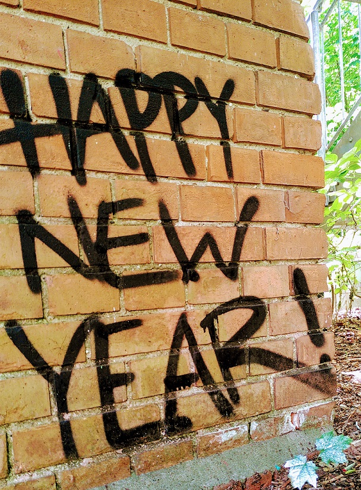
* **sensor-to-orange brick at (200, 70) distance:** 90.9 centimeters
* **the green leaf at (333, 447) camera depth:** 94.7 centimeters
